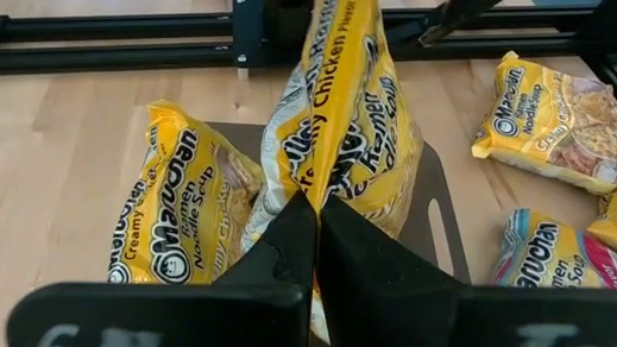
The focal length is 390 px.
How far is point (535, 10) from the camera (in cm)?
47.9
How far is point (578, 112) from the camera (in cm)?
35.4
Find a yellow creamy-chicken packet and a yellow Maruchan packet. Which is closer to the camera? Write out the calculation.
Yellow creamy-chicken packet: at (340, 150), depth ≈ 10.8 cm
Yellow Maruchan packet: at (549, 127), depth ≈ 34.6 cm
Depths: 10.8 < 34.6
Closer: yellow creamy-chicken packet
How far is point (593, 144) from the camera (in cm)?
33.1
